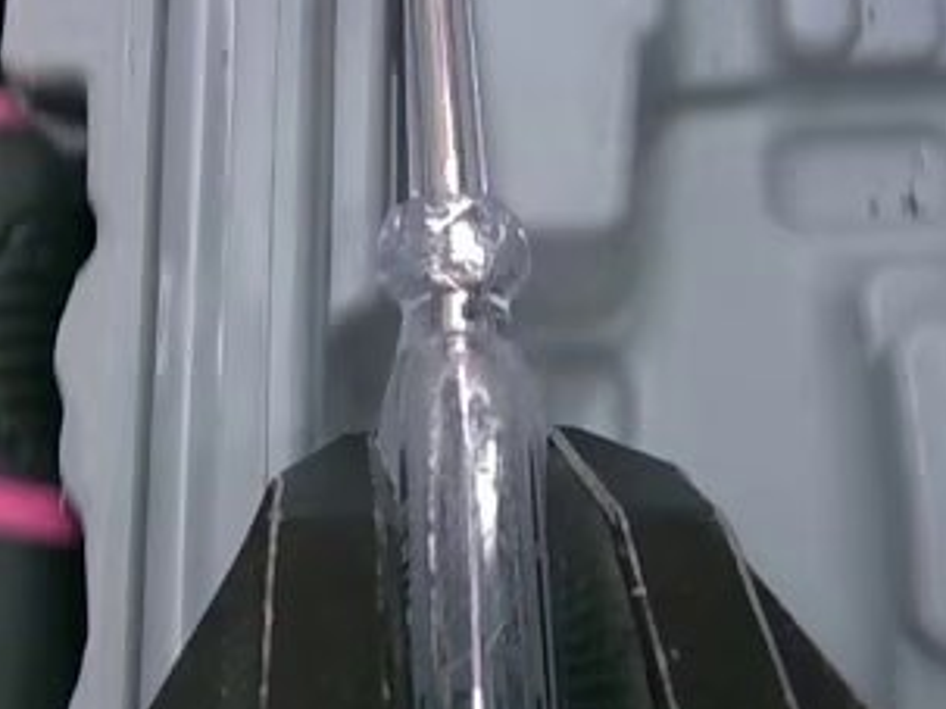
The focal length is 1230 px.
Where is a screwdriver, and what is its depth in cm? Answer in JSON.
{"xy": [463, 438], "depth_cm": 10.0}
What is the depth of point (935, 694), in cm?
10.6
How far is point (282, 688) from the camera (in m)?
0.07
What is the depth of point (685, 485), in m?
0.09
